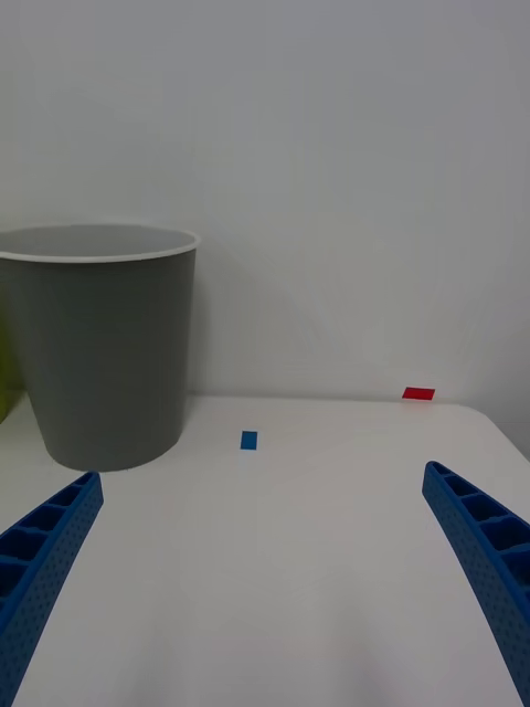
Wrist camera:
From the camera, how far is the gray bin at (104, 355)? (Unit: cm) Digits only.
38.6
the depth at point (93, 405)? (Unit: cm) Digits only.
41.0
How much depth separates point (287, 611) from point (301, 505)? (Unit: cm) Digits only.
10.1
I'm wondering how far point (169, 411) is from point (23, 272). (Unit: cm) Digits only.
20.1
